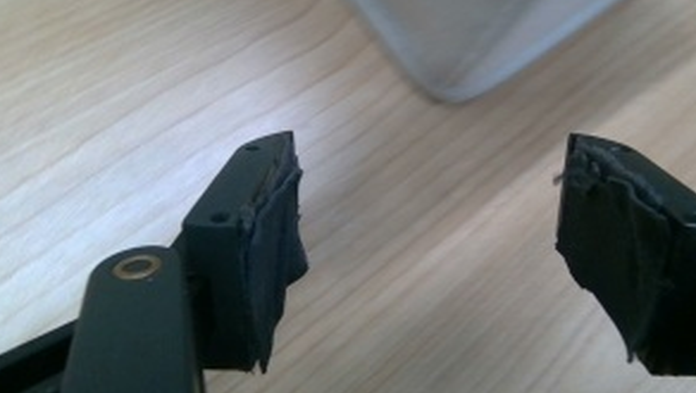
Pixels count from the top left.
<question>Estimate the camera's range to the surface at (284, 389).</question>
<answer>About 124 mm.</answer>
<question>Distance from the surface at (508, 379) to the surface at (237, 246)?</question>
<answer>About 92 mm.</answer>
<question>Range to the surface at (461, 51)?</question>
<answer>About 117 mm.</answer>
